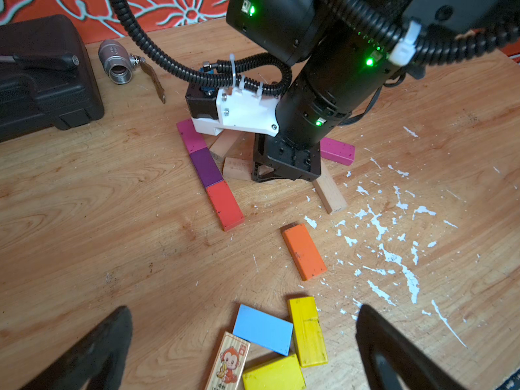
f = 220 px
Input: Suppose someone mistakenly exchanged the positions of the yellow block at (302, 308) and the plain block at (201, 158). Would the plain block at (201, 158) end up on the right or left of the yellow block at (302, 308) from this camera's view?
Output: Right
Input: Sweeping left in the camera image, does the gripper travel away from or toward the yellow block at (302, 308)?
Output: Away from
Input: Treating the image as a 2D array with row 0 at the bottom, is the plain block at (201, 158) in a lower-numbered row than the orange block at (309, 262)?
Output: No
Input: Interpolating halfway from the orange block at (309, 262) toward the plain block at (201, 158), is the new point to the left or right of where you started?
Output: Left
